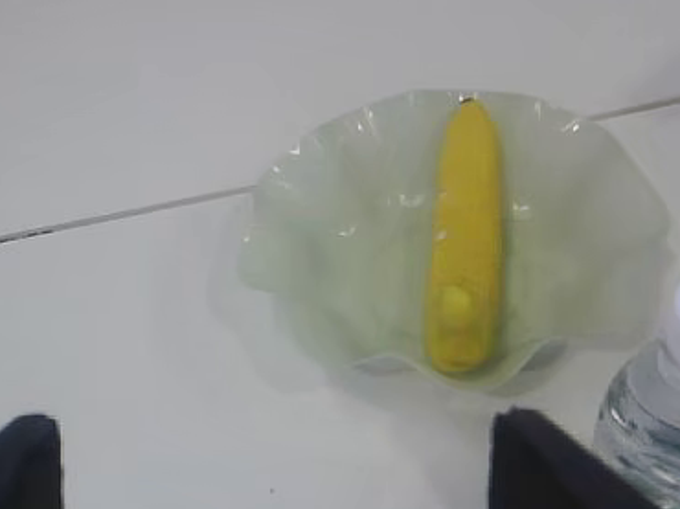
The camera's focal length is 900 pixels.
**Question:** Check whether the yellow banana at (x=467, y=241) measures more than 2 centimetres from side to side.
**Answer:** yes

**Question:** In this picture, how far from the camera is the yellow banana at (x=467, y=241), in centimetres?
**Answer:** 48 centimetres

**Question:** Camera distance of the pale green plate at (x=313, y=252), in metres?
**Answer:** 0.52 metres

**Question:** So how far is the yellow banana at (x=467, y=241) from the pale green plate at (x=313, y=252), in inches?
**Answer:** 4 inches

